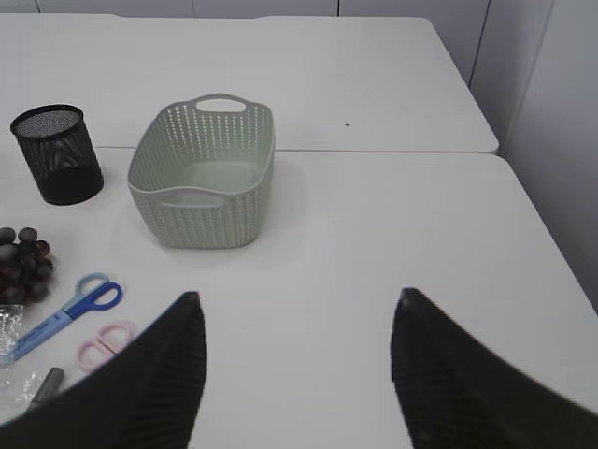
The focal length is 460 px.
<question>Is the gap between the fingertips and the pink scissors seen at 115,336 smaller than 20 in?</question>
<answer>yes</answer>
